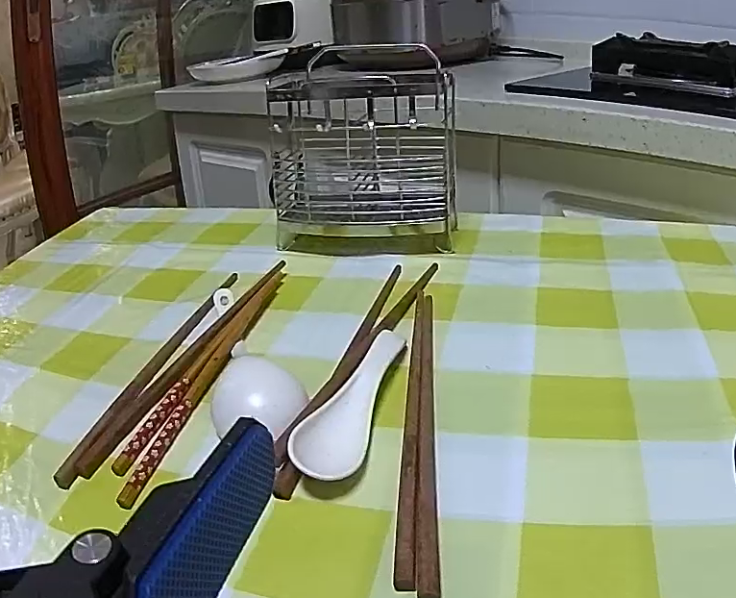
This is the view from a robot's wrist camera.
**Relative to the camera, is pixel (725, 206) nearer than pixel (31, 194)? Format: JSON**
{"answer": true}

**Please tell me the depth of the spoon seen at (336, 436) as seen from the camera. Measure in metres. Format: JSON**
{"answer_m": 0.291}

**How far off is the rack seen at (360, 147) from pixel (85, 262)? Measure in metres. Format: JSON**
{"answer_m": 0.316}

